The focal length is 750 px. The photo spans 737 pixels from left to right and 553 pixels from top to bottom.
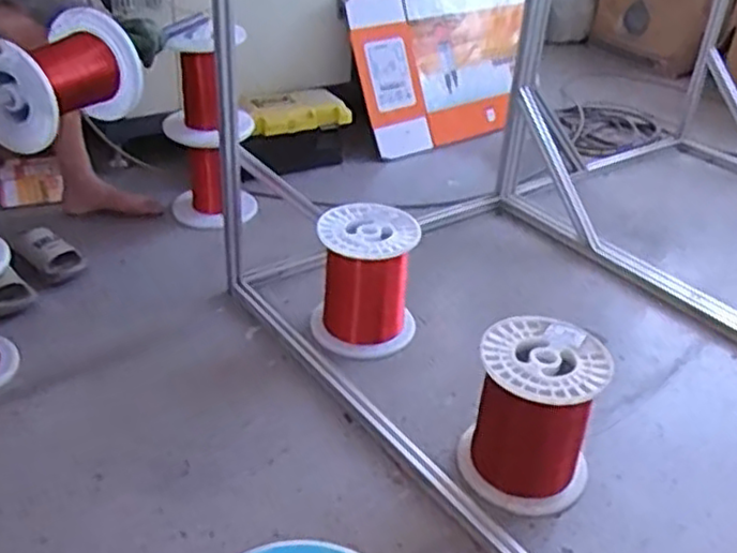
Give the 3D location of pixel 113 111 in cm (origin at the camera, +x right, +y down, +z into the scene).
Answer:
(-49.8, -32.1, 147.1)

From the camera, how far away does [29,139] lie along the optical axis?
4.507ft

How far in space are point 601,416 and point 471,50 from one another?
141.6cm

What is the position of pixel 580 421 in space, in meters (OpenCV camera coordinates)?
(0.315, 0.216, 1.124)

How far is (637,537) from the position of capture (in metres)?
1.167

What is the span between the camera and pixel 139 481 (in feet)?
3.835

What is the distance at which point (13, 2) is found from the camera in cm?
168.2

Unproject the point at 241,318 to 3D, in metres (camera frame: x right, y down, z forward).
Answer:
(-0.260, 0.087, 1.546)

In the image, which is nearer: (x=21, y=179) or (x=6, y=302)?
(x=6, y=302)

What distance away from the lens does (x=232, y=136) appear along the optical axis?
148.6 cm

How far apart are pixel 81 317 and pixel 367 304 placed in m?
0.602

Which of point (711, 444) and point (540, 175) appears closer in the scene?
point (711, 444)

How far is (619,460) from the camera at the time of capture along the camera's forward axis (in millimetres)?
1286

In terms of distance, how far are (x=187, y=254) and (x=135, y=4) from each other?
62.1 centimetres

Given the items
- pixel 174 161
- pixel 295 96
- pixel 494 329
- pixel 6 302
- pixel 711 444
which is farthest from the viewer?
pixel 295 96

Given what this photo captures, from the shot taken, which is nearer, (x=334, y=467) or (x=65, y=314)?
(x=334, y=467)

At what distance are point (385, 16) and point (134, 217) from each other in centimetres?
93.6

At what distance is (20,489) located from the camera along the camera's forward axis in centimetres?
115.2

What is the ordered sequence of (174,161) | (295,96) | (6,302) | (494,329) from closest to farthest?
(494,329) → (6,302) → (174,161) → (295,96)

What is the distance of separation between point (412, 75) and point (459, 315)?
93.1 cm

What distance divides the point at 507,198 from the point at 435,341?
622 millimetres

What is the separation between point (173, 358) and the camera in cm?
140.6

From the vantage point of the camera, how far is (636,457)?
130.0cm
